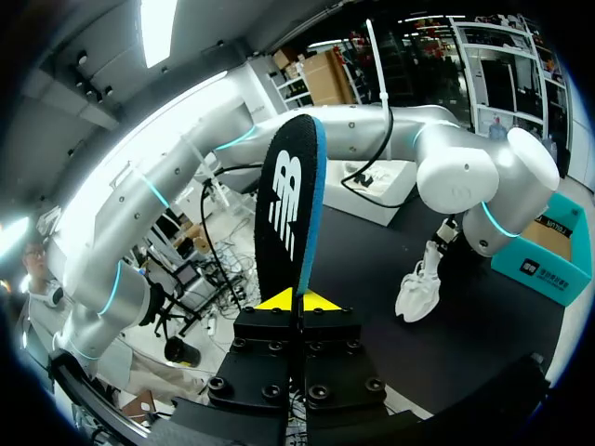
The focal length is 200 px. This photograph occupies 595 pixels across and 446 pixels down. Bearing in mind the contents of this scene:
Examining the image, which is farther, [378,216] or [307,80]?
[307,80]

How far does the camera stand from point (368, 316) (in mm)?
464

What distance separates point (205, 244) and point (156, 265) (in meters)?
0.842

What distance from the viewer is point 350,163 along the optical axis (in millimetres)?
897

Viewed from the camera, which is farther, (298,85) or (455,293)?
(298,85)

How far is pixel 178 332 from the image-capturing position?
165.1 cm

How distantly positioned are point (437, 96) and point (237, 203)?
4417mm

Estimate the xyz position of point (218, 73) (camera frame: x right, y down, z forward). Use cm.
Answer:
(-191.6, -348.2, 347.8)

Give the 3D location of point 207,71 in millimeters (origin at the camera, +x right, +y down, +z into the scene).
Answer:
(-2154, -3501, 3297)

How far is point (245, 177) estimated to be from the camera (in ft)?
5.885

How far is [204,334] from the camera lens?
1.534 metres

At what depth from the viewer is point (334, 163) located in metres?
0.923

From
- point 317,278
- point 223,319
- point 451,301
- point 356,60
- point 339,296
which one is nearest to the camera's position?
point 451,301

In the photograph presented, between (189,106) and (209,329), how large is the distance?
181.89 inches

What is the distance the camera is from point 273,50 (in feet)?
12.076

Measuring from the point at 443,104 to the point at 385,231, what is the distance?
3.817 meters

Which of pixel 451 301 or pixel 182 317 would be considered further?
pixel 182 317

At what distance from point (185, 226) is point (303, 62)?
408.5cm

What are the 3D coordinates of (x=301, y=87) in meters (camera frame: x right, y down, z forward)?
(0.068, -3.235, 4.079)

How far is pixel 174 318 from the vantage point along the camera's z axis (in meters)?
1.835

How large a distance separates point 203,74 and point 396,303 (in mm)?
5232

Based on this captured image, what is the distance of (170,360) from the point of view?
1097 millimetres

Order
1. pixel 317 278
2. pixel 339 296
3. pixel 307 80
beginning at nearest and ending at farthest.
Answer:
1. pixel 339 296
2. pixel 317 278
3. pixel 307 80
